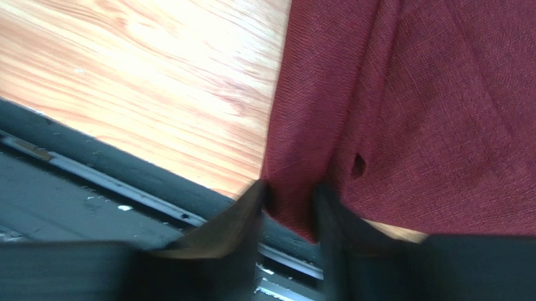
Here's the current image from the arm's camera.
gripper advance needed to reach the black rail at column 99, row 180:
3.6 cm.
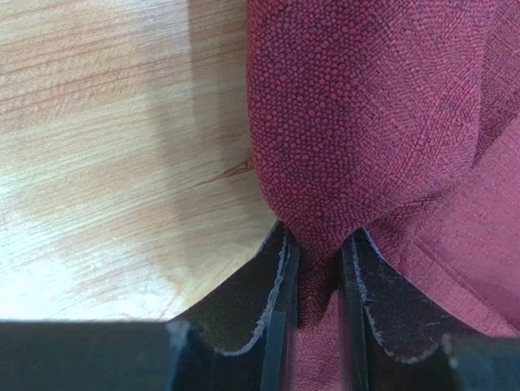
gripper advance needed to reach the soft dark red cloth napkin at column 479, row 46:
3.2 cm.
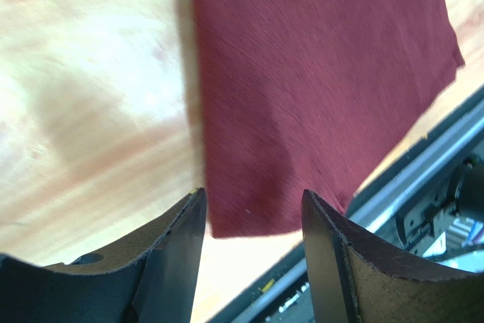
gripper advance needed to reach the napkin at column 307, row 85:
8.8 cm.
